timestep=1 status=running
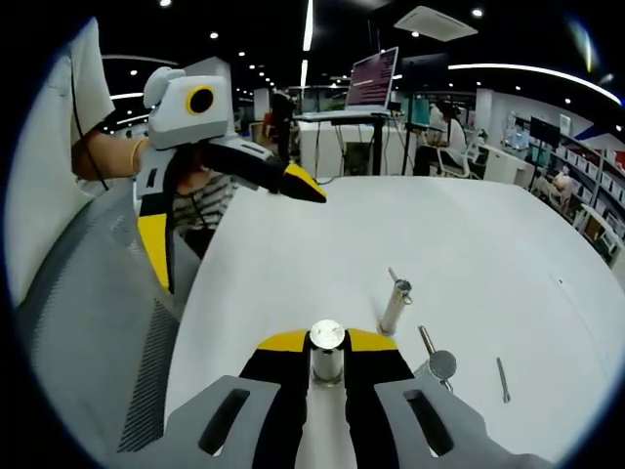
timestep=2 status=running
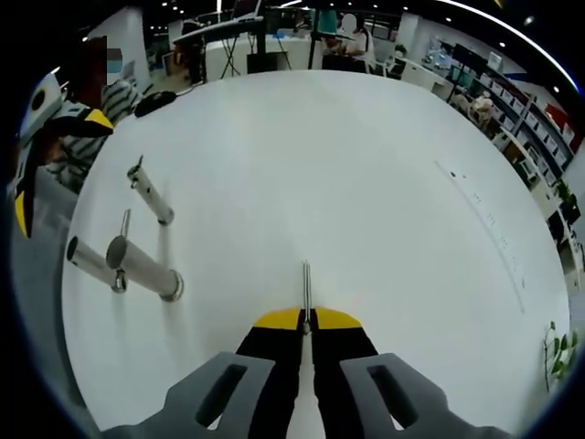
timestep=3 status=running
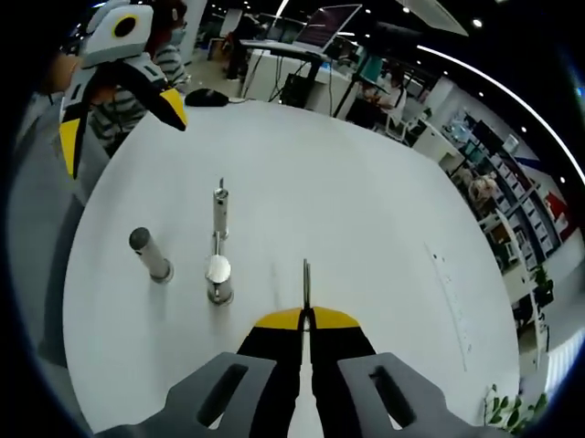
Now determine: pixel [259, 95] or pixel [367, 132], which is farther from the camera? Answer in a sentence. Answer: Between pixel [259, 95] and pixel [367, 132], the one lying at greater depth is pixel [259, 95].
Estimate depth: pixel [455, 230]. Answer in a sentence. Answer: By my estimate, pixel [455, 230] is 43.1 cm from the camera.
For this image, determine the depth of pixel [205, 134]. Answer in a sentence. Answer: Along the camera's viewing axis, pixel [205, 134] is 28.8 cm out.
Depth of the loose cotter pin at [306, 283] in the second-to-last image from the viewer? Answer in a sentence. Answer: The loose cotter pin at [306, 283] in the second-to-last image sits 13.1 cm from the camera.
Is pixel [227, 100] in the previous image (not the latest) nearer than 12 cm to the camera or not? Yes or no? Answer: No.
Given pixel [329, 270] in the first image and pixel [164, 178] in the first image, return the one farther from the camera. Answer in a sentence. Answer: Checking pixel [329, 270] in the first image against pixel [164, 178] in the first image, the farther from the camera turns out to be pixel [329, 270] in the first image.
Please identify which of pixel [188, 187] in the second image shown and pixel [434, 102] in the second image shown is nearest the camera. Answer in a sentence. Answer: Between pixel [434, 102] in the second image shown and pixel [188, 187] in the second image shown, the nearer to the camera turns out to be pixel [188, 187] in the second image shown.
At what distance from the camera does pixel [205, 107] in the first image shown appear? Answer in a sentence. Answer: By my estimate, pixel [205, 107] in the first image shown is 12.8 cm from the camera.
